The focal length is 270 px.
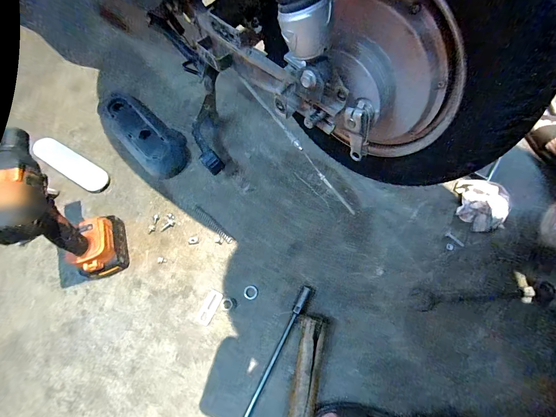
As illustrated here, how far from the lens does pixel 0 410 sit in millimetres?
452

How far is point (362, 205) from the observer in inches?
22.50

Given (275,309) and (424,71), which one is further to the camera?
(275,309)

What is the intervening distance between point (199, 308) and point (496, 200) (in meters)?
0.624

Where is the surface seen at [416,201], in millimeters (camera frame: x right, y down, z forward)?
(300, -15, 575)

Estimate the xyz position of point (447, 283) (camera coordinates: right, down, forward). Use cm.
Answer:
(32.4, 14.4, 50.8)

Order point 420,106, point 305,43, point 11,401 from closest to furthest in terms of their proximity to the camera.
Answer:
point 305,43
point 420,106
point 11,401

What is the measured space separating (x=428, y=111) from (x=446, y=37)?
0.086 metres

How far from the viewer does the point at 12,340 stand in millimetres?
494

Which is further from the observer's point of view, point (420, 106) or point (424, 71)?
point (420, 106)

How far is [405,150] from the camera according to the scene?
408 mm

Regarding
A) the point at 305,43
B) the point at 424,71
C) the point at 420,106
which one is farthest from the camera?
the point at 420,106

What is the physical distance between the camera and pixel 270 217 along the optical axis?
56.9 cm

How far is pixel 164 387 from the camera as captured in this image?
45.0 centimetres

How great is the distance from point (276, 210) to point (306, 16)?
38.0 centimetres

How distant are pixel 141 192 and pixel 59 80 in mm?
530

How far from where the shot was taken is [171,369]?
0.460m

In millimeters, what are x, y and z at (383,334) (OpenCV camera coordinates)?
(191, 228, 479)

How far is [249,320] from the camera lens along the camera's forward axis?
484mm

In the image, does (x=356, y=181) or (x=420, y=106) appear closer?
(x=420, y=106)

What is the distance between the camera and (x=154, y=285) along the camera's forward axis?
1.695ft

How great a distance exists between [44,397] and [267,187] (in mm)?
545

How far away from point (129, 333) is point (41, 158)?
474 mm
